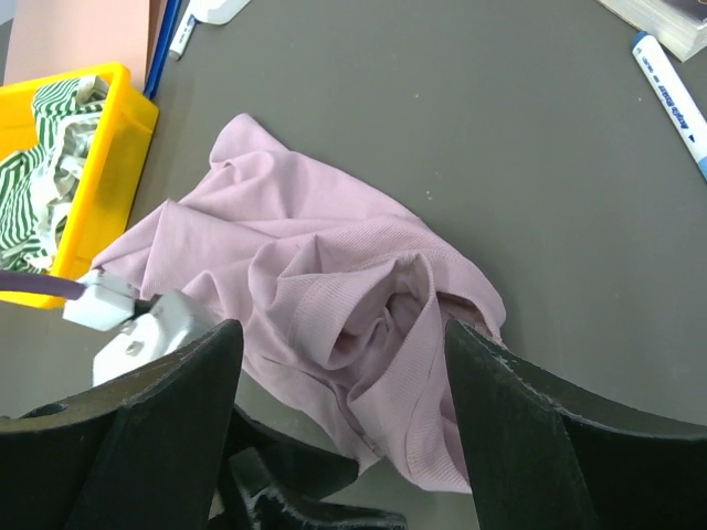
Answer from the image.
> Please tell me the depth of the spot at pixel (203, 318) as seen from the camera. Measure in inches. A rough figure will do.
around 6 inches
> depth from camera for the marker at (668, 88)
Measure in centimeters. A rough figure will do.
around 25 centimeters
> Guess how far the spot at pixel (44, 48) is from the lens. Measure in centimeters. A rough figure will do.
around 58 centimeters
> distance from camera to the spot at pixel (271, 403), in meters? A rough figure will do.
around 0.32 meters
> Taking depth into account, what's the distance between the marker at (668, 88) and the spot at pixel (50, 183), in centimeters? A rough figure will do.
around 50 centimeters
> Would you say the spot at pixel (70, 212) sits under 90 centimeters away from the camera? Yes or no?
yes
